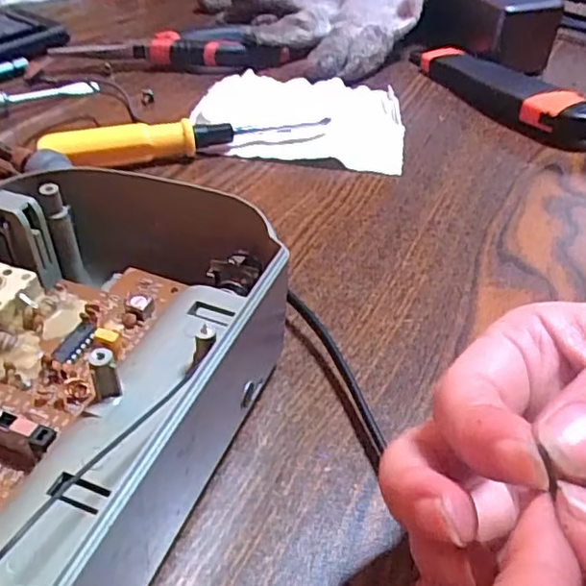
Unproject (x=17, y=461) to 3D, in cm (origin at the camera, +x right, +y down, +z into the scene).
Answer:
(-7.8, 4.8, 17.8)

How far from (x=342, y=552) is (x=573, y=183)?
0.848ft

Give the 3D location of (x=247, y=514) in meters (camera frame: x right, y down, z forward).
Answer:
(-0.014, 0.069, 0.195)

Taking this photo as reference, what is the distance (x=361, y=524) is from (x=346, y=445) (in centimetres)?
2.9

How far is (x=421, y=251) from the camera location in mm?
299

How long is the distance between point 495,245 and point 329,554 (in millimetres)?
178

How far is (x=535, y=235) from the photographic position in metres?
0.311

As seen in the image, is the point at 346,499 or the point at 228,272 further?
the point at 228,272

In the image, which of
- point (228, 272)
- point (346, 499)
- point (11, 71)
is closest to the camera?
point (346, 499)

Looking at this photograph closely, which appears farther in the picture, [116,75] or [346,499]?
[116,75]

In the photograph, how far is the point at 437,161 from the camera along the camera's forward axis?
362 millimetres

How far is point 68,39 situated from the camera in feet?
1.521

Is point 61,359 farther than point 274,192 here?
No

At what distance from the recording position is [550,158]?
1.203 ft

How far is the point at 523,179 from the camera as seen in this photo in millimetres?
351

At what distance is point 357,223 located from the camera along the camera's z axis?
314 millimetres

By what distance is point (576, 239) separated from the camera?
30.8 centimetres

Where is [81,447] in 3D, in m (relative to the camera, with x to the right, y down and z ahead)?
(-0.056, 0.041, 0.166)

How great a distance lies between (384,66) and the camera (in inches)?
17.57

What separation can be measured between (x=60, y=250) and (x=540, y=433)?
19.0 centimetres

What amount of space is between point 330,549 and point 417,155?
245 millimetres

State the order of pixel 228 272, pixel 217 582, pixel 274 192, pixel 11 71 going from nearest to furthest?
pixel 217 582, pixel 228 272, pixel 274 192, pixel 11 71

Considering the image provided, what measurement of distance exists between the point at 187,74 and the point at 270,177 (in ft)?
0.460
